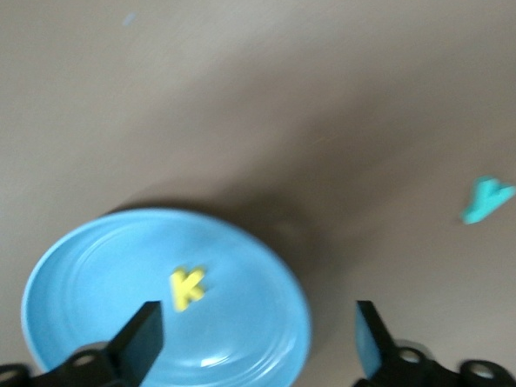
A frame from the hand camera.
Tell me the up/down offset of the blue plate near [242, 335] relative to the end effector's line of sight in the wrist image.
2.5 inches down
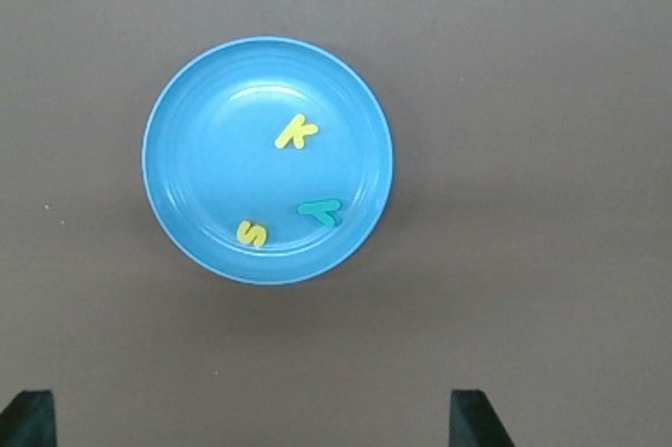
Tell me the up/down offset of the blue plate near [266, 145] relative to the end effector's line of sight in the wrist image.
1.3 inches up
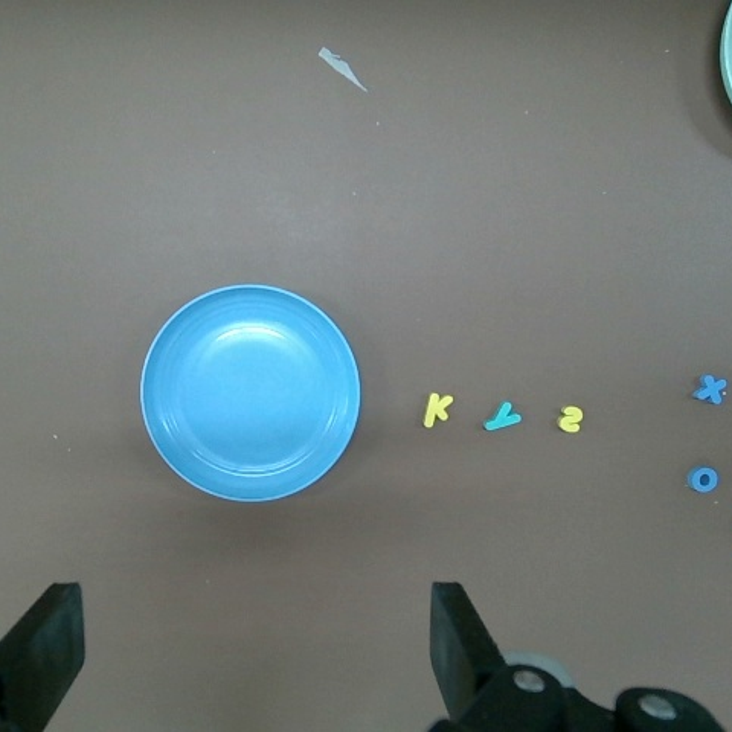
Tell me the up/down offset of the blue plate near [249, 372] relative to the end effector's line of sight in the wrist image.
1.1 inches up
